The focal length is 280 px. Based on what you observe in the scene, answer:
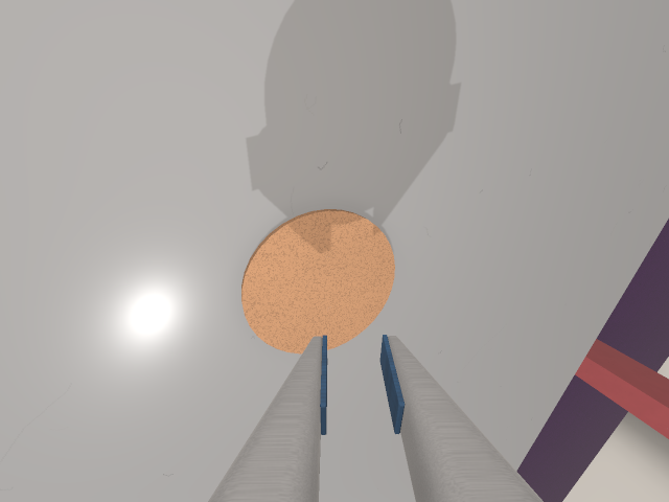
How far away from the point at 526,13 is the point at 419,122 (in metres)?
0.084

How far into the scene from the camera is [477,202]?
19.4cm

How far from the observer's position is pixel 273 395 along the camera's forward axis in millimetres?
194

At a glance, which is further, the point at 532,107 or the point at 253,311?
the point at 532,107

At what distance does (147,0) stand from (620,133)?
32.2cm

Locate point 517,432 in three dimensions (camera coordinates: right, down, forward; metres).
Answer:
(0.262, 0.259, 0.396)

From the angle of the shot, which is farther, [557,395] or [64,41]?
[557,395]

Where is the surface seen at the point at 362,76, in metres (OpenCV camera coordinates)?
(0.013, -0.084, 0.134)

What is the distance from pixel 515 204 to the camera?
0.210m

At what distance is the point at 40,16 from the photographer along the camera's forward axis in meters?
0.091

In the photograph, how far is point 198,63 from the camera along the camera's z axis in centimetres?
11.0

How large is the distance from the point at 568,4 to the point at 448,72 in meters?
0.088

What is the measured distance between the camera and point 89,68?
0.326 feet

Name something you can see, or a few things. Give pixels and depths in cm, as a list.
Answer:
- coaster (318, 279): 16.5 cm

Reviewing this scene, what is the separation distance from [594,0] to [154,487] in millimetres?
415

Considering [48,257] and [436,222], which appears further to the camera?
[436,222]

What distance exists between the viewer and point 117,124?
108mm

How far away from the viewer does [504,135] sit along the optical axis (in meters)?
0.180
